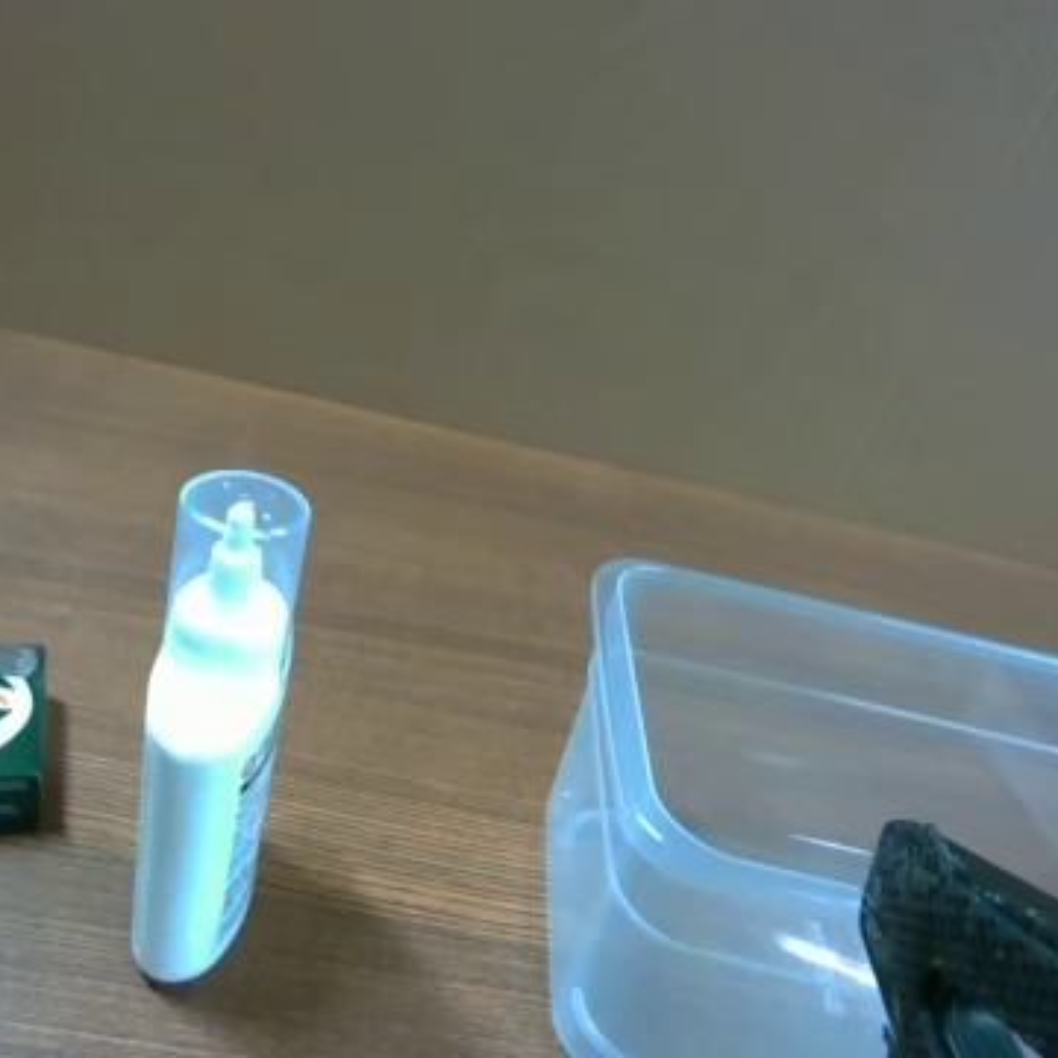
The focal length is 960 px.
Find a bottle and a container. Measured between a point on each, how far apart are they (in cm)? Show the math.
Bottle: at (218, 674), depth ≈ 21.2 cm
Container: at (794, 721), depth ≈ 32.9 cm
Offset across the image ≈ 17.8 cm
Depth offset = 32.9 - 21.2 = 11.7 cm
Distance = sqrt(offset across the image^2 + depth offset^2) = sqrt(17.8^2 + 11.7^2) = 21.3 cm
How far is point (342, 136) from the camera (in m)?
0.530
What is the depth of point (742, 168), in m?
0.523
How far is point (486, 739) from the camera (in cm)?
36.9
